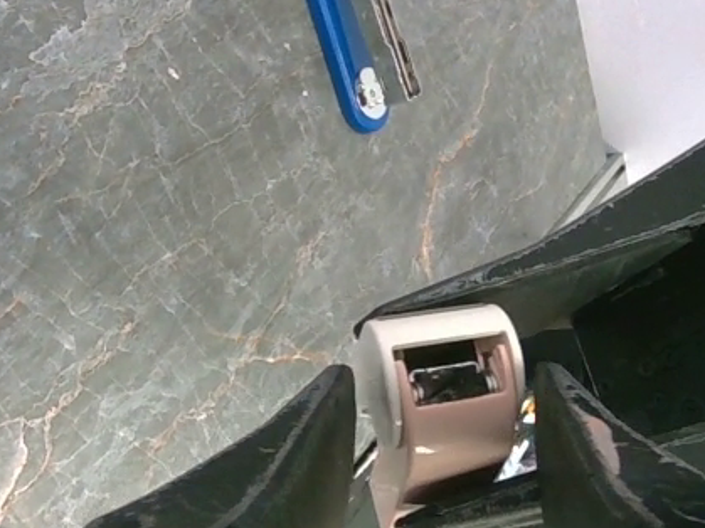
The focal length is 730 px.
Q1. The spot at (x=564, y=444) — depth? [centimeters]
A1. 9.9

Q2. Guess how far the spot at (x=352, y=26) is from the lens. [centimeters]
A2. 38.7

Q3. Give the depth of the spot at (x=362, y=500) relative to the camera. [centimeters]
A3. 41.5

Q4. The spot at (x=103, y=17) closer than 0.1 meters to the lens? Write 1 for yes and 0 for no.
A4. 0

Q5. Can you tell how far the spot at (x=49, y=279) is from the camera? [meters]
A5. 0.281

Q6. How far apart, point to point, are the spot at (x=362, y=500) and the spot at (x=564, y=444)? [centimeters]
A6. 33.5

